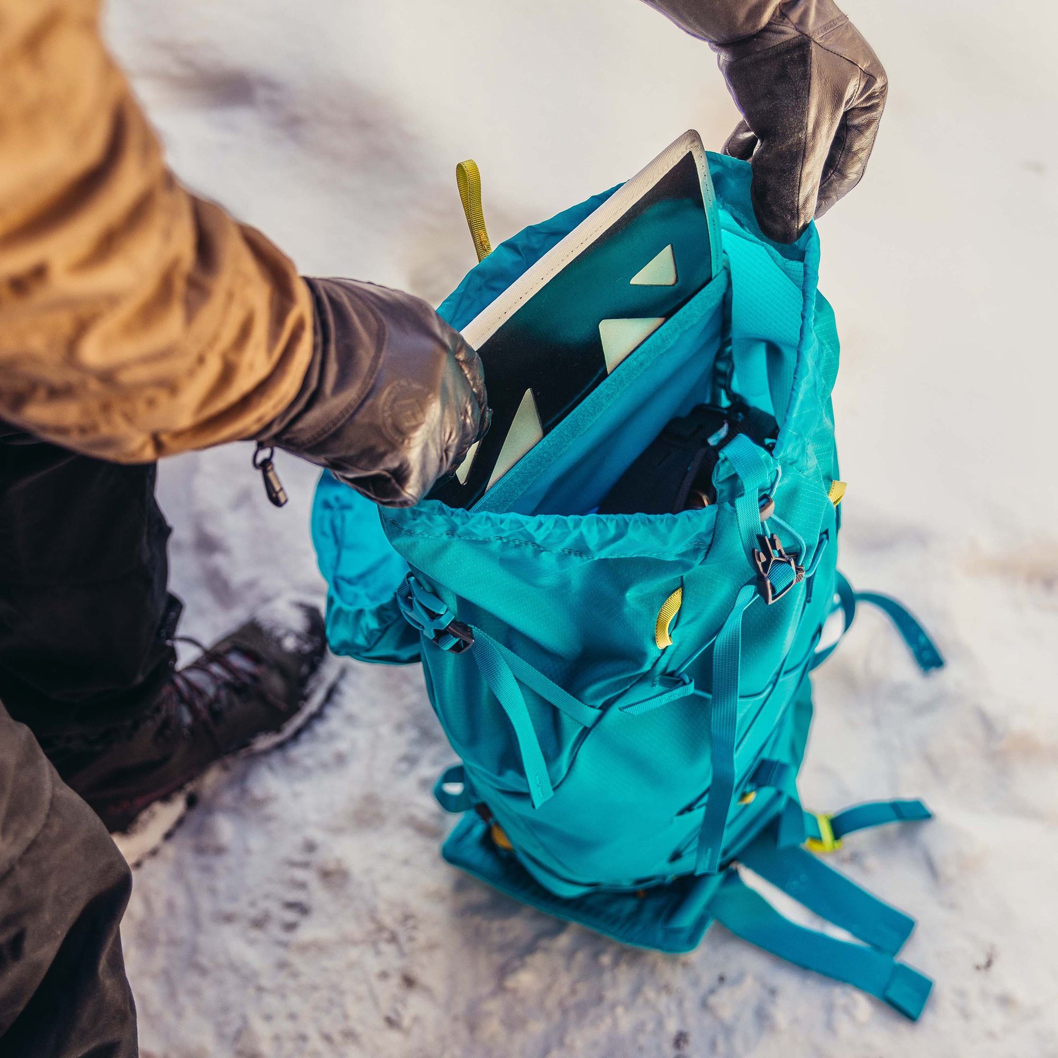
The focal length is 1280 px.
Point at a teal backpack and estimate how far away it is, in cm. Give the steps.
Position in the image: (642, 630)
Edge pixels: (610, 192), (667, 948)
Apparent span = √((667 − 610)² + (948 − 192)²) = 758 px
Real span ≈ 50.7 cm
Distance = focal length × real span ÷ apparent span = 1280 × 50.7 ÷ 758 = 85.6 cm
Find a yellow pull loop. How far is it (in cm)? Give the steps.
Position in the image: (473, 205)
Edge pixels: (466, 158), (483, 258)
Apparent span = √((483 − 466)² + (258 − 158)²) = 101 px
Real span ≈ 6.5 cm
Distance = focal length × real span ÷ apparent span = 1280 × 6.5 ÷ 101 = 82.4 cm
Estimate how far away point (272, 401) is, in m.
0.627
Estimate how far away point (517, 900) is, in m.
1.034
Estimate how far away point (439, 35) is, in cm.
125.9
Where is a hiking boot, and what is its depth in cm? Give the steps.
Position in the image: (203, 726)
Edge pixels: (97, 812), (321, 628)
Apparent span = √((321 − 97)² + (812 − 628)²) = 290 px
Real span ≈ 25.5 cm
Distance = focal length × real span ÷ apparent span = 1280 × 25.5 ÷ 290 = 112.6 cm
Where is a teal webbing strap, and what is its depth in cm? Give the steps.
Position in the image: (722, 733)
Edge pixels: (710, 873), (732, 441)
Apparent span = √((732 − 710)² + (873 − 441)²) = 433 px
Real span ≈ 28.2 cm
Distance = focal length × real span ÷ apparent span = 1280 × 28.2 ÷ 433 = 83.4 cm
